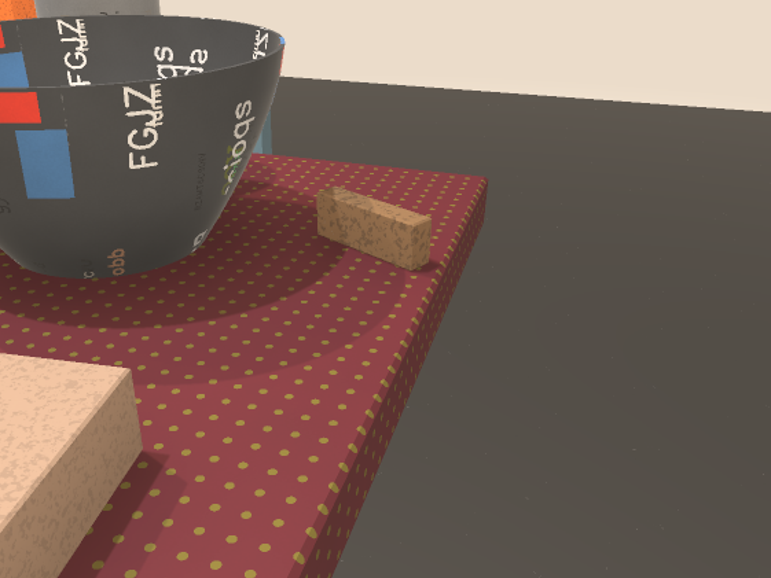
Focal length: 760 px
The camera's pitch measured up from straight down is 63 deg.
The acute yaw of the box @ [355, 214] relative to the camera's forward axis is 50 deg.
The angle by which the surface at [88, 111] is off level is 80 deg.
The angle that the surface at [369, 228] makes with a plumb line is 0 deg.
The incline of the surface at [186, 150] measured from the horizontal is 68 deg.
